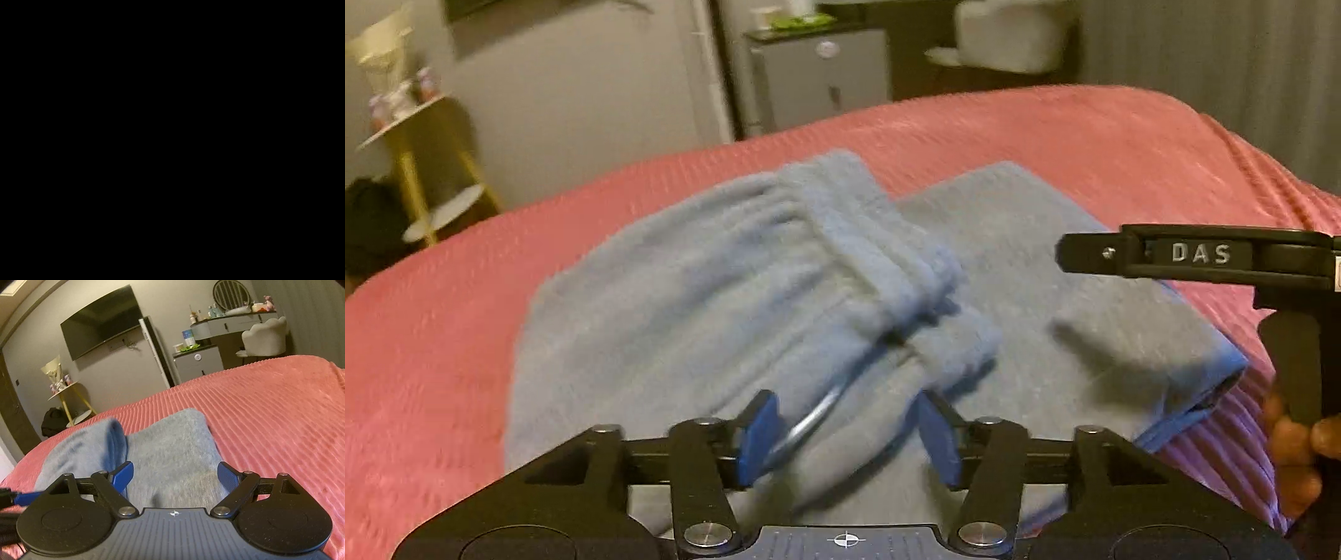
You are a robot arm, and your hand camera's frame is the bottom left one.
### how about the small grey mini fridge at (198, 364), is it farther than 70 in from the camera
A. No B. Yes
A

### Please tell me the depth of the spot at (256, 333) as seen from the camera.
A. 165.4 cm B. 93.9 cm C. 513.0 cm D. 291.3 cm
B

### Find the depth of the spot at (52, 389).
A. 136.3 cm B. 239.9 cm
A

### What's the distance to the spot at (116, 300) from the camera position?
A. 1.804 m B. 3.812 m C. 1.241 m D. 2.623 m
C

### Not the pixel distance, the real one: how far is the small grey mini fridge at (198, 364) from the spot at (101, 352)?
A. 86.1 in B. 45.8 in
B

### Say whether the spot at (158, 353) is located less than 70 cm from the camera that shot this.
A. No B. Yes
A

